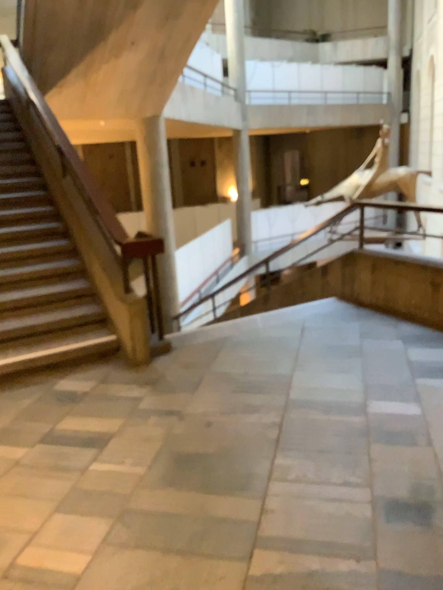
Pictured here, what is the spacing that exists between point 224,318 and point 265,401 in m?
1.75

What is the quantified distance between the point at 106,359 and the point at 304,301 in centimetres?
209

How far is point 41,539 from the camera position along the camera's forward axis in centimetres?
206

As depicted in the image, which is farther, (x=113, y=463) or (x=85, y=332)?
(x=85, y=332)

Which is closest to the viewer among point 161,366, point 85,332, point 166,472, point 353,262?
point 166,472

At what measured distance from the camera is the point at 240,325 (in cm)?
453

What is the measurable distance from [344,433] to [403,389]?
2.12 feet

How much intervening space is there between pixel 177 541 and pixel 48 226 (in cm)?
356

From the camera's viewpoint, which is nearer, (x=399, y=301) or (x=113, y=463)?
(x=113, y=463)

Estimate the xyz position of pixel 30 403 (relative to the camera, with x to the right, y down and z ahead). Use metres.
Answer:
(-1.25, 0.75, 3.27)

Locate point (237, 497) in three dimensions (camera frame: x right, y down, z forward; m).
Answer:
(0.08, 0.94, 2.24)

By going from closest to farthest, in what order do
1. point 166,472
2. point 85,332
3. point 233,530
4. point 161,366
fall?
point 233,530 → point 166,472 → point 161,366 → point 85,332

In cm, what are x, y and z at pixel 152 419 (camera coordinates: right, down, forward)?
(-40, 77, 295)

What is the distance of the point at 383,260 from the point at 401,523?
9.24ft

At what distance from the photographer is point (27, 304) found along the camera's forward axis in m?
4.23

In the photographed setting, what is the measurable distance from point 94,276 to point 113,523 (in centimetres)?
212

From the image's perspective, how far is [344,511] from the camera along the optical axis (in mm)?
2098

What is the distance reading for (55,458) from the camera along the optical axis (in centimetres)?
263

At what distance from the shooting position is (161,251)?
3729mm

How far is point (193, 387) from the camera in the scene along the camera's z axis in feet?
10.9

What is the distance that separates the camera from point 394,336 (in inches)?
156

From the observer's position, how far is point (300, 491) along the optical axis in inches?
88.4

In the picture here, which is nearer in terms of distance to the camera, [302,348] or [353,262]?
[302,348]
